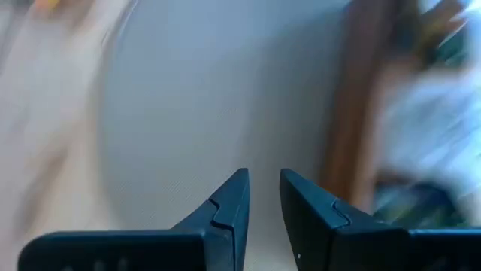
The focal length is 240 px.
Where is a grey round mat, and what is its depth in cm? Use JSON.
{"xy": [219, 106], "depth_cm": 17.5}
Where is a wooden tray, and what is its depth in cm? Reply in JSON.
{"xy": [353, 113], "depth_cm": 17.8}
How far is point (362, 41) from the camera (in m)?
0.193
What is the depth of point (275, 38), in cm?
19.6
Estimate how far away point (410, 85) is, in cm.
15.9
